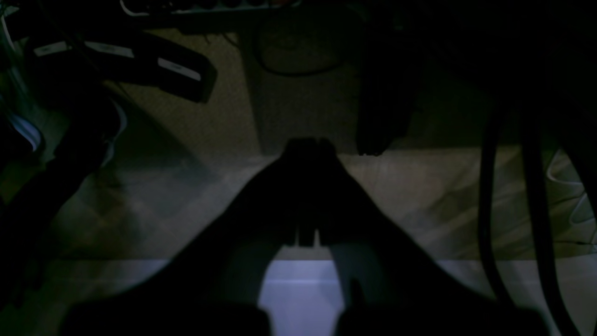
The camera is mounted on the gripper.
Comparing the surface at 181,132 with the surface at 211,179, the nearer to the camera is the surface at 181,132.
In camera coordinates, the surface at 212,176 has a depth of 76 centimeters.
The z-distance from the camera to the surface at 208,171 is 74 centimeters.
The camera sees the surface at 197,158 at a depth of 71 centimeters.
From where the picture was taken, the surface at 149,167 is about 75 centimeters away.
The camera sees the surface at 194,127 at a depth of 64 centimeters.
